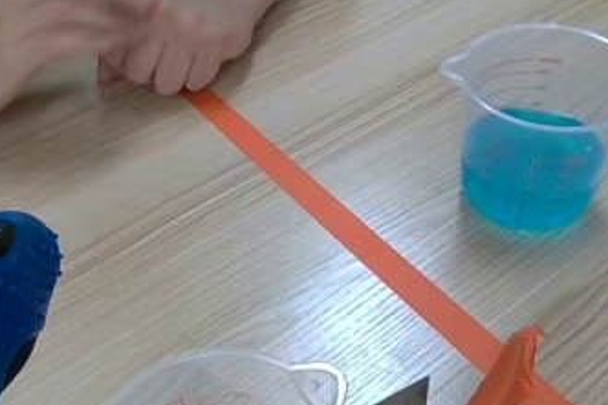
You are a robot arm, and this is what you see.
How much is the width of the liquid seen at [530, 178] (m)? Side to side, the width of the liquid seen at [530, 178] is about 0.068 metres.
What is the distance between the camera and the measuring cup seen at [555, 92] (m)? The distance from the camera to the measuring cup seen at [555, 92] is 0.419 metres.
